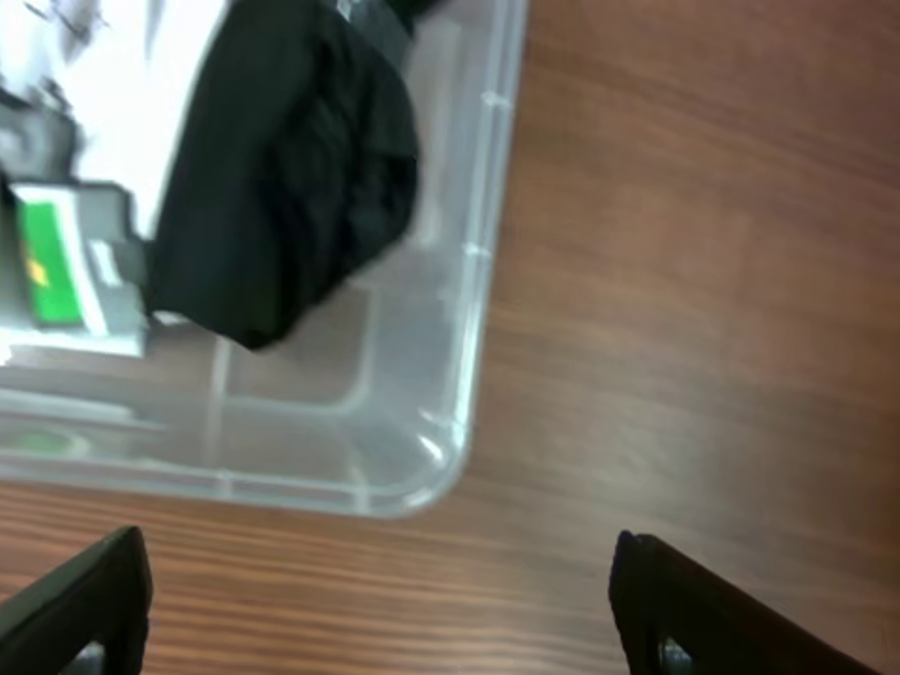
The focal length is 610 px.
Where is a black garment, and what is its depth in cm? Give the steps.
Pixel: (291, 195)
Edges: (180, 144), (411, 211)
Apparent size = sqrt((411 - 180)**2 + (211 - 144)**2) = 241 px
Physical size ~ 8.0 cm
Distance = focal length * physical size / apparent size = 610 * 8.0 / 241 = 20.2 cm
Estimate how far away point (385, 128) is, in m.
0.20
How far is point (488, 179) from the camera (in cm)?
20.2
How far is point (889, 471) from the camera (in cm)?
38.9
